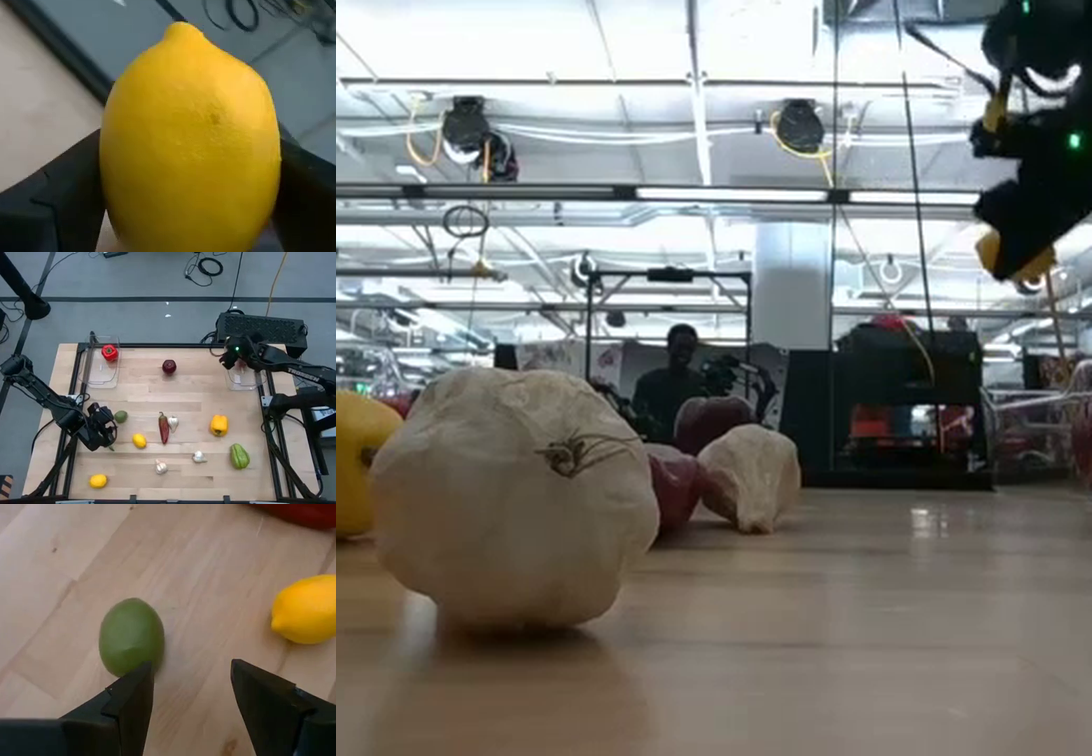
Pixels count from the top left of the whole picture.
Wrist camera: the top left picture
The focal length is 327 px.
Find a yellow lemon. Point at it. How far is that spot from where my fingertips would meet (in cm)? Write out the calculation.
Where the fingertips would meet: at (191, 141), depth ≈ 10.9 cm
Yellow lemon: at (192, 145), depth ≈ 7.1 cm
Forward = object depth - fingertip depth = 7.1 - 10.9 = -3.8 cm
Right of the fingertips ≈ -0.3 cm
Down from the fingertips ≈ -0.6 cm
Distance = √(forward² + right² + down²) = √((-3.8)² + (-0.3)² + (-0.6)²) = 3.9 cm
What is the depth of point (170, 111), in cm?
7.2
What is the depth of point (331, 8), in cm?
256.5
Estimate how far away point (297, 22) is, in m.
2.385
